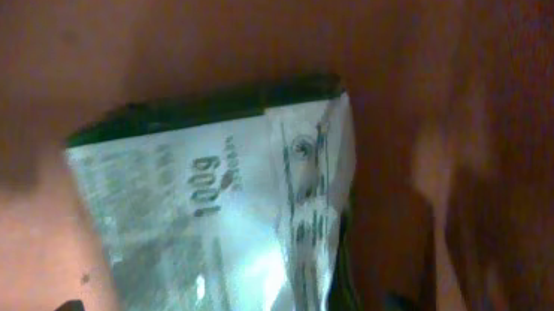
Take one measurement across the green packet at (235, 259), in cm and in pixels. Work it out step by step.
Real size ≈ 4.5 cm
Edges: (114, 274), (344, 247)
Apparent size = √((344 − 114)² + (274 − 247)²) = 232 px
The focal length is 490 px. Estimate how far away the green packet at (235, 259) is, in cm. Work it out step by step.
Depth = focal length × real size ÷ apparent size = 490 × 4.5 ÷ 232 = 9.5 cm
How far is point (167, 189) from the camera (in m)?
0.089
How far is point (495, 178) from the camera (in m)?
0.118
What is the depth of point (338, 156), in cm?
9.0
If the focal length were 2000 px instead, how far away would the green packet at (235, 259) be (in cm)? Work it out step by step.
Depth = focal length × real size ÷ apparent size = 2000 × 4.5 ÷ 232 = 38.8 cm
